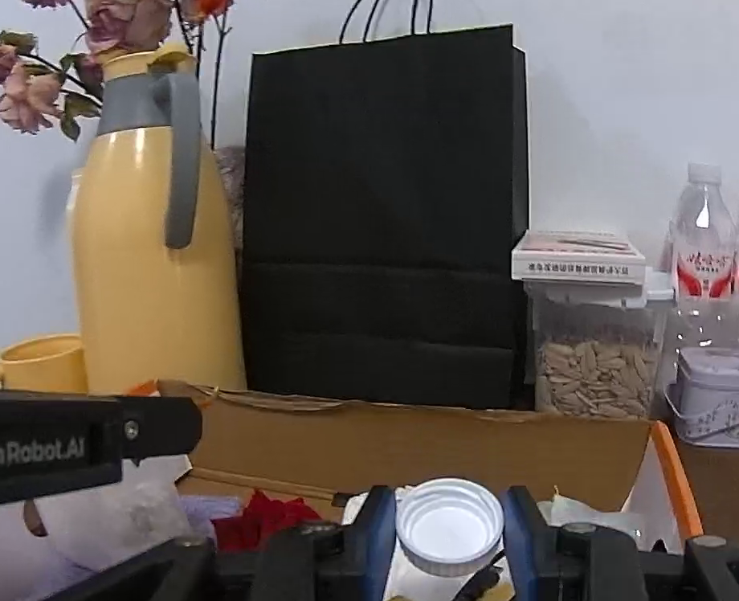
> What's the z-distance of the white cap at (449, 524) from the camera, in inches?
approx. 5.1 in
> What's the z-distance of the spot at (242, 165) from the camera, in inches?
approx. 22.4 in
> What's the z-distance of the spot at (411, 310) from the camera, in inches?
approx. 19.9 in
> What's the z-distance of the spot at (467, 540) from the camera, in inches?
approx. 4.9 in
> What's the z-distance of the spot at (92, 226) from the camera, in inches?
approx. 16.9 in
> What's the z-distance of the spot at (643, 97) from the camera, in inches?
approx. 20.0 in
